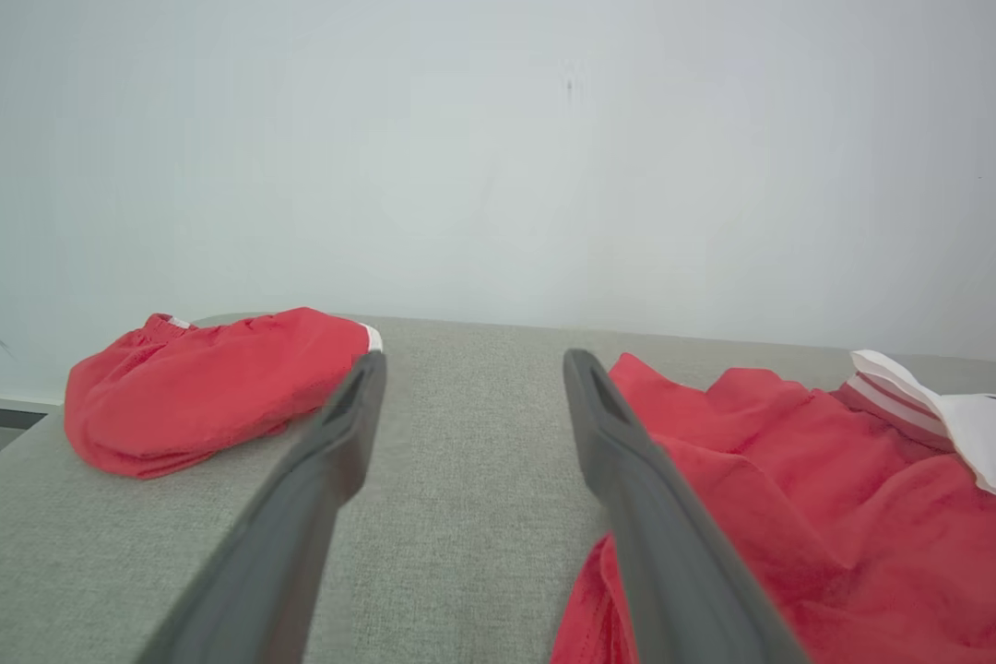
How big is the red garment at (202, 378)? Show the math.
Physical span ≈ 18.8 cm
Opposite edges: (65, 431), (350, 321)
Span in the image = √((350 − 65)² + (431 − 321)²) = 305 px
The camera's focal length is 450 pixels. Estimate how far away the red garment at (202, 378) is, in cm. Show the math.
Distance from the camera = focal length × physical span / span in the image = 450 × 18.8 / 305 = 27.7 cm
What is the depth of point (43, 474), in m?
0.265
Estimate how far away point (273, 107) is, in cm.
54.3
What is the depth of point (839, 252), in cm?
60.2
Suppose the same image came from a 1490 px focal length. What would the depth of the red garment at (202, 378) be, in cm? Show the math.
Distance from the camera = focal length × physical span / span in the image = 1490 × 18.8 / 305 = 91.8 cm
